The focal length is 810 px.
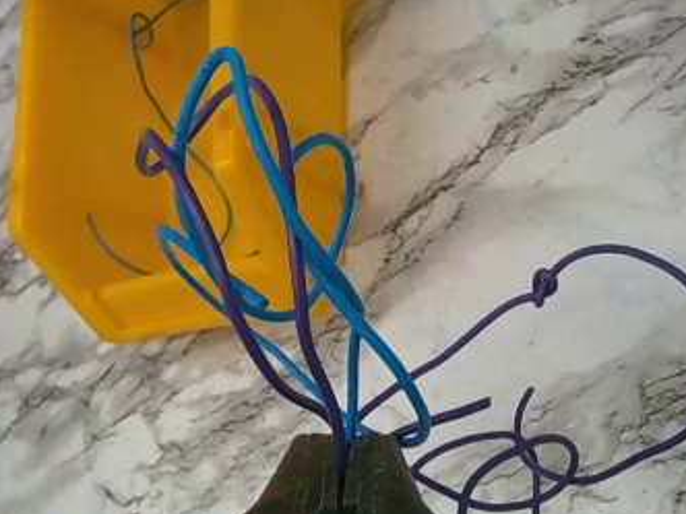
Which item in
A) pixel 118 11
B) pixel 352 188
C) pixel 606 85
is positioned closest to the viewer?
pixel 606 85

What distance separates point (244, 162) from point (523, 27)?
0.401 feet

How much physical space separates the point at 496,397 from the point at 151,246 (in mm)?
180

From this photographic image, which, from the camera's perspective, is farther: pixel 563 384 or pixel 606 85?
pixel 606 85

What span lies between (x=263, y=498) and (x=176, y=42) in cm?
33.5

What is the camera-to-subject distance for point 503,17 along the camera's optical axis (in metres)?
0.32

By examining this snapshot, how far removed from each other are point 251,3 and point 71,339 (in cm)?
21.2

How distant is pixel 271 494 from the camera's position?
4.26 inches

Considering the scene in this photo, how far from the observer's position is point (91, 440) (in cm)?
38.8

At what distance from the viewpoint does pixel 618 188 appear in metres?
0.27

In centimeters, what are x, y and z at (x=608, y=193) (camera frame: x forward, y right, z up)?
(27.2, 8.9, 2.1)

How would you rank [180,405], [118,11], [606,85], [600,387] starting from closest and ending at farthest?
[600,387], [606,85], [180,405], [118,11]

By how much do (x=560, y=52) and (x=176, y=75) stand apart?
190 mm

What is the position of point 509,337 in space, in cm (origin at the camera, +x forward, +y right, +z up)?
(27.6, 5.7, -2.8)

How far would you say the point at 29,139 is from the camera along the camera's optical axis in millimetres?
338

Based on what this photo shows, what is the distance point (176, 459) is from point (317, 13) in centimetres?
19.6

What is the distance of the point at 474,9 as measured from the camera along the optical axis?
13.01 inches

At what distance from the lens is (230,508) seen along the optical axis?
12.81 inches

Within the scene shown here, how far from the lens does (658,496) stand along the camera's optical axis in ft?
0.76

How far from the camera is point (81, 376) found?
40.7cm

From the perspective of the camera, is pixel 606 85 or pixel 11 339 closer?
pixel 606 85

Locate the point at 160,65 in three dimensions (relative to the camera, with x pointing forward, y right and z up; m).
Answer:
(0.400, -0.086, 0.090)
